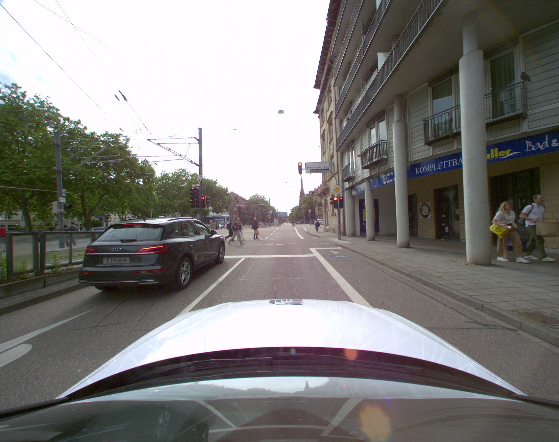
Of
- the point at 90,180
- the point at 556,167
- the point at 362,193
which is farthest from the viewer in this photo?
the point at 90,180

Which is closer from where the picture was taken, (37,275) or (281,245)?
(37,275)

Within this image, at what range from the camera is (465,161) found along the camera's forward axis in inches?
233

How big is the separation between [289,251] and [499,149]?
8.63 metres

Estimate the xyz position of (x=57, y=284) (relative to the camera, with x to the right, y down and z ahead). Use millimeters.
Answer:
(-5092, 1443, 4709)

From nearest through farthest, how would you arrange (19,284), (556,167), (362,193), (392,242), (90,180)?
(19,284) → (556,167) → (392,242) → (362,193) → (90,180)

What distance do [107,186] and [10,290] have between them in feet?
119

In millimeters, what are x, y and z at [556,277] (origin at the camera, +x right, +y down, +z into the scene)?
(5755, 1195, 4400)

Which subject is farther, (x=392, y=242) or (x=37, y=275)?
(x=392, y=242)

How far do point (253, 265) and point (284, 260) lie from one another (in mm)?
1265

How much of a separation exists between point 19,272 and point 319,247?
389 inches

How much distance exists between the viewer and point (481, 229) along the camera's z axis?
574 centimetres

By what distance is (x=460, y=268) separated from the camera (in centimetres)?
542

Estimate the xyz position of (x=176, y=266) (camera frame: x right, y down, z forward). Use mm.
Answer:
(-2184, 936, 4257)

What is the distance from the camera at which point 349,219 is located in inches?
671

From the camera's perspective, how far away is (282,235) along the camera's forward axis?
2168 centimetres

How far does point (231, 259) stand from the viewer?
8041mm

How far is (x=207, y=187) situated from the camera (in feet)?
238

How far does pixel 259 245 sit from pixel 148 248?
845cm

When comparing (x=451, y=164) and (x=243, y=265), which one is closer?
(x=243, y=265)

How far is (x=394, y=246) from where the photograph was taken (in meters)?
9.94

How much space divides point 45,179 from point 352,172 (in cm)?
3700

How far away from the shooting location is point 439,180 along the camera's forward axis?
39.7 feet
